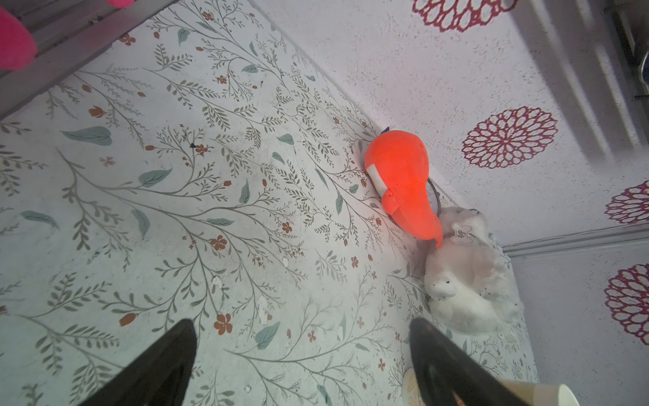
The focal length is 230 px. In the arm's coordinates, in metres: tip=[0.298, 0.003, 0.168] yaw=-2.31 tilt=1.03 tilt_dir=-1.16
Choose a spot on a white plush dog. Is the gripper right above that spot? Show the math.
White plush dog: pixel (470, 284)
Going straight down, the gripper lands at: (215, 320)
Offset right in the picture ≈ 0.374 m
Offset up in the picture ≈ 0.044 m
Picture right, in the arm's axes = (cos(yaw), sin(yaw)) = (cos(-2.31), sin(-2.31)) = (-0.674, -0.739)
Picture up, in the arm's axes = (-sin(yaw), cos(yaw)) = (0.739, -0.674)
Move = offset right × picture right + offset up × picture up = 0.374 × (-0.674, -0.739) + 0.044 × (0.739, -0.674) = (-0.220, -0.306) m
Goal = tip + move = (0.298, 0.003) + (-0.220, -0.306) = (0.078, -0.303) m
Length of the move = √((-0.220)² + (-0.306)²) = 0.377 m
Lined up (within 0.02 m)? 0.377 ≥ 0.02, so no
